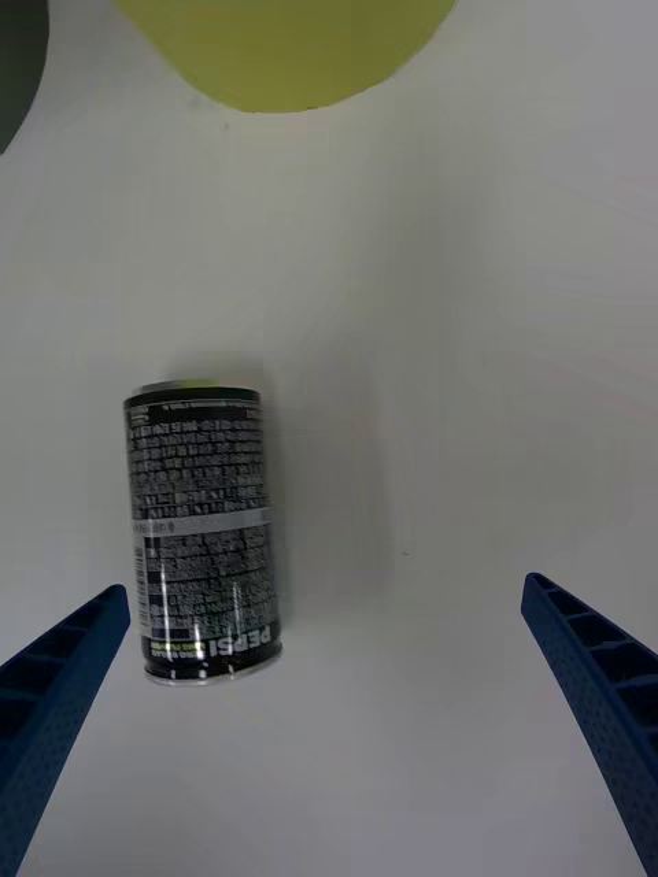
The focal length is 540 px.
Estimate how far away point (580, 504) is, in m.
0.202
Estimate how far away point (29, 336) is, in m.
0.260
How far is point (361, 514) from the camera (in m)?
0.220
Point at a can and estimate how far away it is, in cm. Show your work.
Location: (202, 530)
Endpoints: (188, 382), (215, 679)
Size in the image = sqrt((215 - 188)^2 + (679 - 382)^2) = 298 px
Physical size ≈ 10.1 cm
Depth = focal length * physical size / size in the image = 540 * 10.1 / 298 = 18.3 cm
